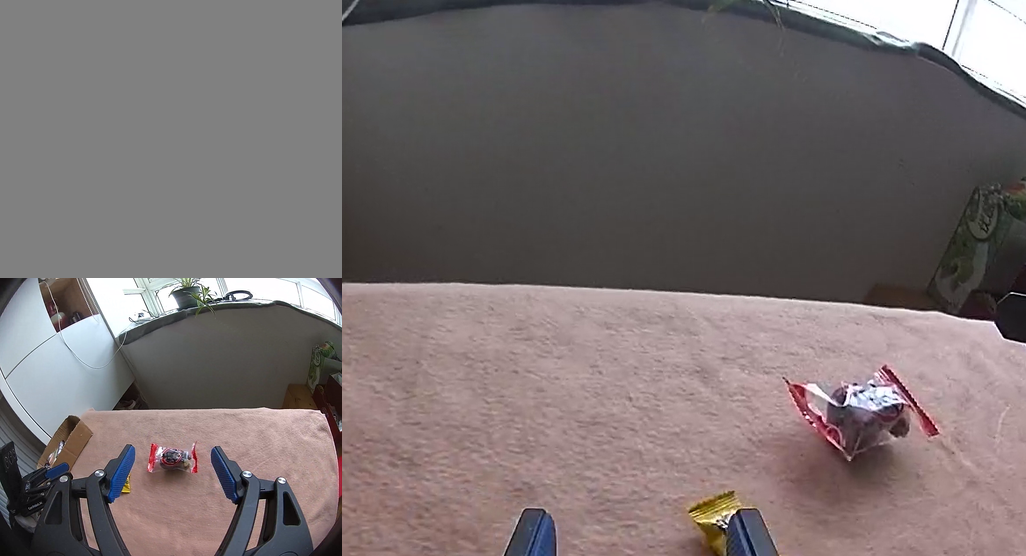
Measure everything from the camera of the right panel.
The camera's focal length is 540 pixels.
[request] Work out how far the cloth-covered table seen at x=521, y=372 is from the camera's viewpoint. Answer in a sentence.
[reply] From the look of it, the cloth-covered table seen at x=521, y=372 is 10.4 inches from the camera.
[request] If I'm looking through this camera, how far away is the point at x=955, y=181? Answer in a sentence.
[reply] From the viewpoint of this photo, the point at x=955, y=181 is 35.3 inches away.
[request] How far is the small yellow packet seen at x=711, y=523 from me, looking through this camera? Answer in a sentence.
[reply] The distance between the lens and the small yellow packet seen at x=711, y=523 is 8.0 inches.
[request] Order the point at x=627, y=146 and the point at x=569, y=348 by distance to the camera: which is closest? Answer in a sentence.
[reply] Between the point at x=627, y=146 and the point at x=569, y=348, the one closer to the camera is the point at x=569, y=348.
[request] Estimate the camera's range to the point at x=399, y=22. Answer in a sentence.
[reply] The distance between the camera and the point at x=399, y=22 comes out to 22.0 inches.
